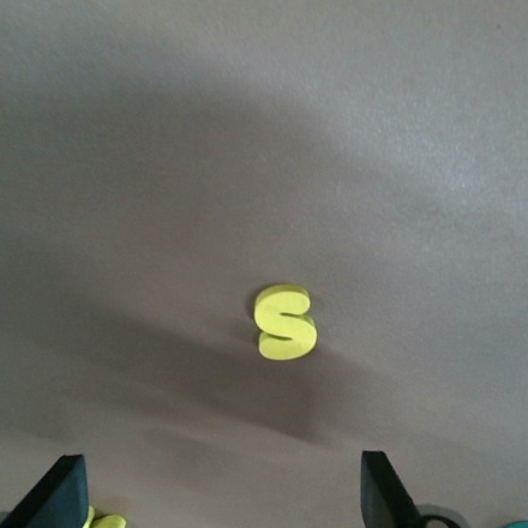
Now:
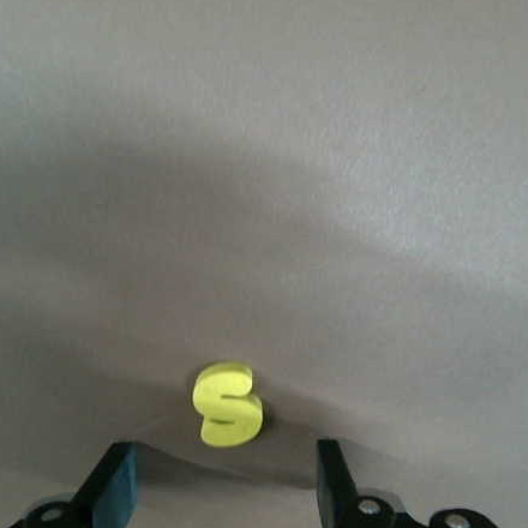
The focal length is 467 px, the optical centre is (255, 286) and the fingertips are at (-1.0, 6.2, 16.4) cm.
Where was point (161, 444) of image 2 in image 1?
[221, 355]
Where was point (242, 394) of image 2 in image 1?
[299, 313]
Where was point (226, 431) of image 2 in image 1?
[282, 346]
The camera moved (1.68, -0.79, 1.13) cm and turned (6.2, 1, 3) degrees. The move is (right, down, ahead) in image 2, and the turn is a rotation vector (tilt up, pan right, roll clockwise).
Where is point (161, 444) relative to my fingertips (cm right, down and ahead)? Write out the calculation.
Match in image 1: (221, 355)
Lens distortion: small
With the camera's turn undone = (221, 355) rotated by (-6.2, -1, -3) degrees = (217, 410)
Disparity in x = 217 − 161 = 56 px
Pixels from centre = 217 − 255 = -38 px
Depth = (focal length × move right − pixels from centre × move ahead) ÷ disparity = (467 × 1.68 − (-38) × 1.13) ÷ 56 = (784.56 − (-42.94)) ÷ 56 = 827.5 ÷ 56 = 14.8 cm
Right of the camera = (x − centre x) × depth ÷ focal length = (161 − 255) × 14.8 ÷ 467 = -3.0 cm
Down from the camera = (y − centre y) × depth ÷ focal length = (444 − 286) × 14.8 ÷ 467 = 5.0 cm
Offset = (right, down, depth) − fingertips = (-3.0, 5.0, 14.8) − (-1.0, 6.2, 16.4) = (-2.0, -1.2, -1.6) cm
Would the fingertips close on that exact spot? maybe
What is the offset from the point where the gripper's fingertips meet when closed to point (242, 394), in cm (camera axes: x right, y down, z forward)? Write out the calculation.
Match in image 1: (299, 313)
Lens distortion: small
With the camera's turn undone = (299, 313) rotated by (-6.2, -1, -3) degrees = (294, 362)
Disparity in x = 294 − 242 = 52 px
Pixels from centre = 294 − 255 = 39 px
Depth = (focal length × move right − pixels from centre × move ahead) ÷ disparity = (467 × 1.68 − 39 × 1.13) ÷ 52 = (784.56 − 44.07) ÷ 52 = 740.49 ÷ 52 = 14.2 cm
Right of the camera = (x − centre x) × depth ÷ focal length = (242 − 255) × 14.2 ÷ 467 = -0.4 cm
Down from the camera = (y − centre y) × depth ÷ focal length = (394 − 286) × 14.2 ÷ 467 = 3.3 cm
Offset = (right, down, depth) − fingertips = (-0.4, 3.3, 14.2) − (-1.0, 6.2, 16.4) = (0.6, -2.9, -2.2) cm
Would the fingertips close on that exact spot? no
